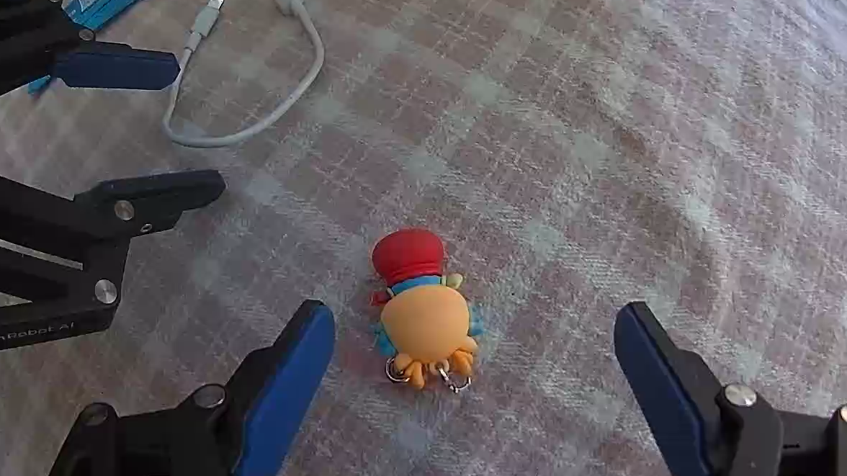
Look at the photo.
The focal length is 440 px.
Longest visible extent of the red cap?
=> 22mm
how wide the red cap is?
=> 15mm
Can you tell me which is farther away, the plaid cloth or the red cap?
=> the plaid cloth
